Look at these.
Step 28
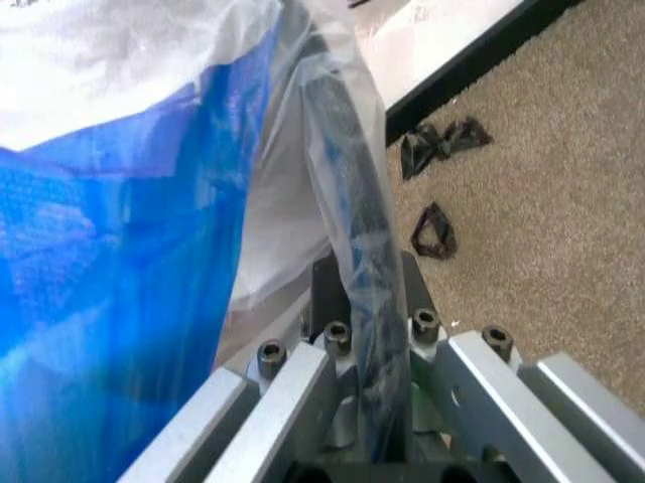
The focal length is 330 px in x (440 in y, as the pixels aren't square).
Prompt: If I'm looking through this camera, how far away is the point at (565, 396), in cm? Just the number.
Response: 7

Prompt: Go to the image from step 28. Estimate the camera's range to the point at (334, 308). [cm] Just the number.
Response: 10

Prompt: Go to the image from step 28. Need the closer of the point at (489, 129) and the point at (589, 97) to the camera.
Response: point at (589, 97)

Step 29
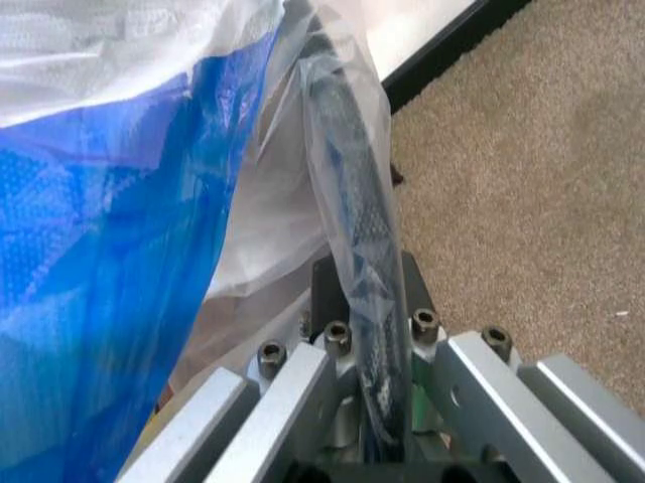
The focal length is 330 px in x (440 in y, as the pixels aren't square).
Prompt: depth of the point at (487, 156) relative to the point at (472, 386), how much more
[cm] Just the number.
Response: 33

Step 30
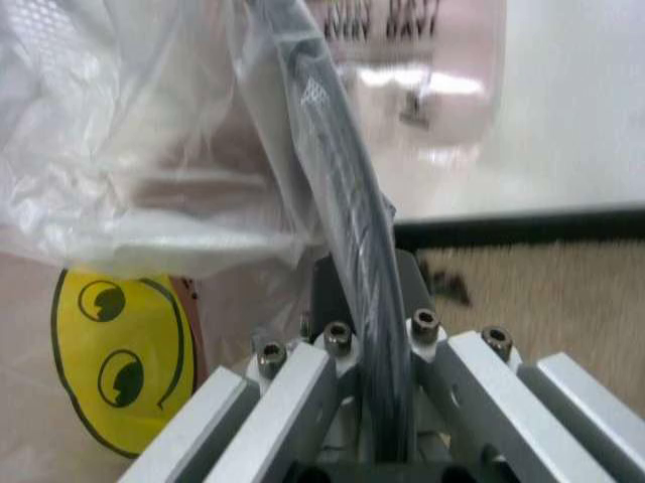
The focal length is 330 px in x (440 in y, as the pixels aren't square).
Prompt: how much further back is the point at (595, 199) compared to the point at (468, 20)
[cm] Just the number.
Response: 16

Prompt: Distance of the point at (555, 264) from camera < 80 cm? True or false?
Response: true

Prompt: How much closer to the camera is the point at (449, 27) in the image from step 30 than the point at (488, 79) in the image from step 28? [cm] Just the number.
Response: 17

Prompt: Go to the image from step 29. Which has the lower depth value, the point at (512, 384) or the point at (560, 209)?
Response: point at (512, 384)

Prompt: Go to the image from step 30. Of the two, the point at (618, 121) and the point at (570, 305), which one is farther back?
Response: point at (570, 305)

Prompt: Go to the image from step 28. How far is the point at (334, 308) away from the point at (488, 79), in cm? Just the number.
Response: 47

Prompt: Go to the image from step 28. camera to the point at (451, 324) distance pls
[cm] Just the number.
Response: 42

